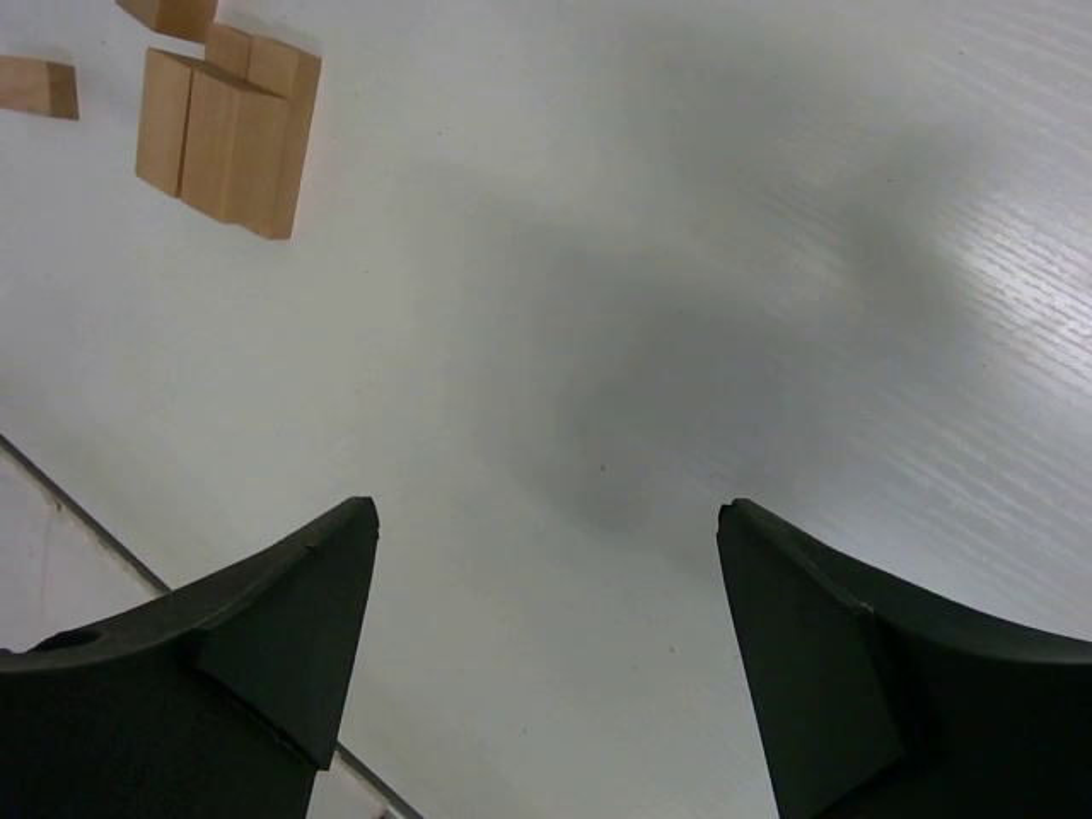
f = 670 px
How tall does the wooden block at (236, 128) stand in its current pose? As it sits, the wooden block at (236, 128) is 37 mm tall.
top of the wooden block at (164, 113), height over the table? The top of the wooden block at (164, 113) is 37 mm above the table.
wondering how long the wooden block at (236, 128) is In the real world, the longest dimension of the wooden block at (236, 128) is about 51 mm.
